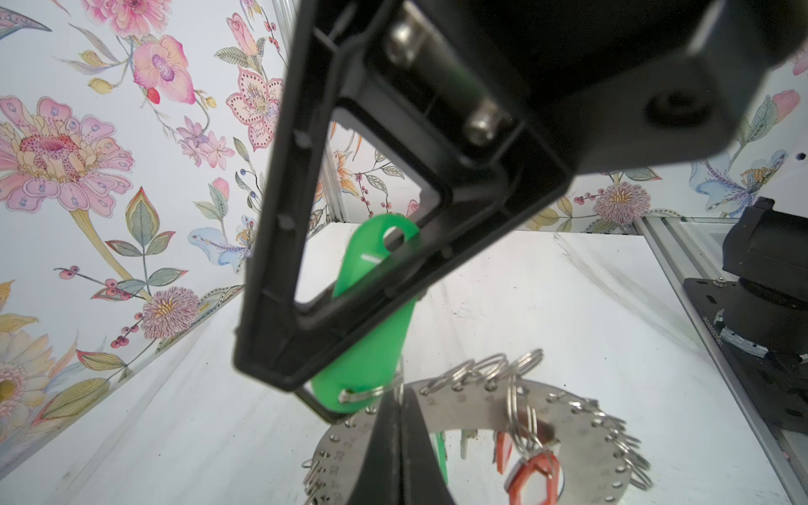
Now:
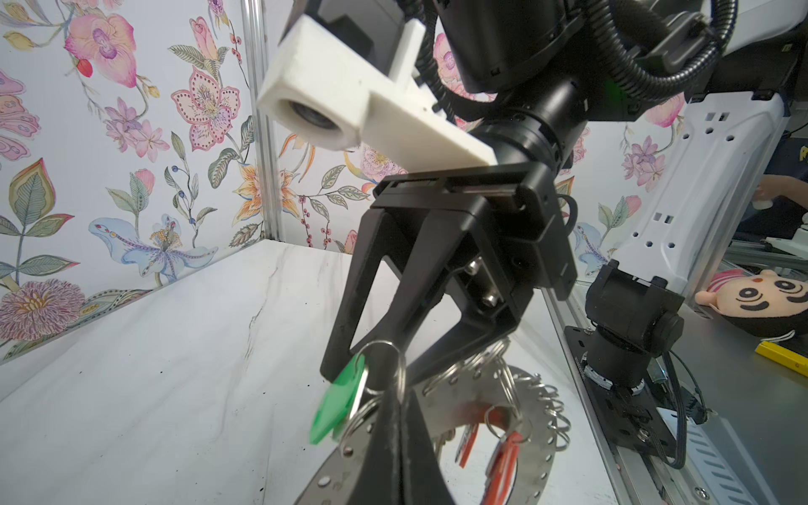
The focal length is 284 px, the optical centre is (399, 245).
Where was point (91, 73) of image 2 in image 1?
[159, 99]
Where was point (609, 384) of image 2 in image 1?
[762, 351]
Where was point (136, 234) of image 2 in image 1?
[224, 238]
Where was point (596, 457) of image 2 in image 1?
[752, 443]
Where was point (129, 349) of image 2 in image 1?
hidden
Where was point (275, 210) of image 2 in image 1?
[335, 192]
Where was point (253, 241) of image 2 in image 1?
[321, 226]
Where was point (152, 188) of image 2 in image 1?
[229, 194]
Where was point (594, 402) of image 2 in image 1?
[740, 373]
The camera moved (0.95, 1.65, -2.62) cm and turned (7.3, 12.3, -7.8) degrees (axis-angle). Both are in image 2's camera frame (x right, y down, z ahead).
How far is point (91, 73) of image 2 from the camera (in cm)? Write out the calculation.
Match in image 1: (159, 99)
Lens distortion: small, but non-square pixels can throw off triangulation
Depth by eye ≈ 42.7 cm
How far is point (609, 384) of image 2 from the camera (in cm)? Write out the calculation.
Match in image 1: (762, 351)
Lens distortion: small, but non-square pixels can throw off triangulation
Depth by eye ≈ 36.1 cm
